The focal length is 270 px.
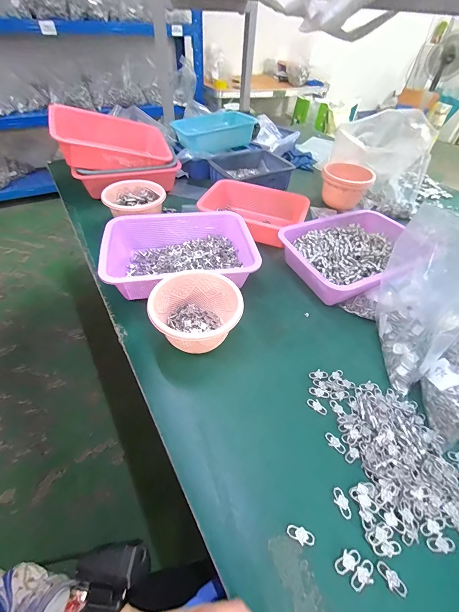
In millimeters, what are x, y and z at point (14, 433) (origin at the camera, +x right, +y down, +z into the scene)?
(-808, 478, 1028)

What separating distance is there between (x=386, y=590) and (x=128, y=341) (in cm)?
46.4

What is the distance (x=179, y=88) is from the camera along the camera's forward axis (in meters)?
2.228

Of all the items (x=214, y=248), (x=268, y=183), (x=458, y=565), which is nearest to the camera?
(x=458, y=565)

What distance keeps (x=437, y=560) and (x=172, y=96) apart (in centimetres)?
285.7

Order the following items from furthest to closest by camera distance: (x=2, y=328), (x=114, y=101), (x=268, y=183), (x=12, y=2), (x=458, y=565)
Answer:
(x=114, y=101)
(x=12, y=2)
(x=2, y=328)
(x=268, y=183)
(x=458, y=565)

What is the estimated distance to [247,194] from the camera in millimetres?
787

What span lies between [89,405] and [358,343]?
1.050m

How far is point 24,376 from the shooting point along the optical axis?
1.186 meters

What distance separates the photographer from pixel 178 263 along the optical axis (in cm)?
58.8

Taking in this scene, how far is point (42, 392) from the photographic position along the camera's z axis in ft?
3.756

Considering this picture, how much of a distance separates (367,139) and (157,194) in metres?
0.660

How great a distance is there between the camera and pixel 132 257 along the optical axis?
0.640 meters

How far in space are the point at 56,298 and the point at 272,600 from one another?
5.207ft

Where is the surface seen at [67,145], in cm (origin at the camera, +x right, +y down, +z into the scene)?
(-39.9, -39.6, 67.4)

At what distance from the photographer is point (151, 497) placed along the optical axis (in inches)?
32.78

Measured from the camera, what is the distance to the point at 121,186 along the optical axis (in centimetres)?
70.8

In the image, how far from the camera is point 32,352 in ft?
4.174

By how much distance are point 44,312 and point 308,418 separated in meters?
1.484

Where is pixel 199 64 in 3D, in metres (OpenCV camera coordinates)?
(-0.230, -1.832, 2.076)

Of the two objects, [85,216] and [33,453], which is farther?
[33,453]

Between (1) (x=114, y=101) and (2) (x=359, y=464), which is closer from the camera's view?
(2) (x=359, y=464)

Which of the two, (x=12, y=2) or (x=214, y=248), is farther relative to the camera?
(x=12, y=2)
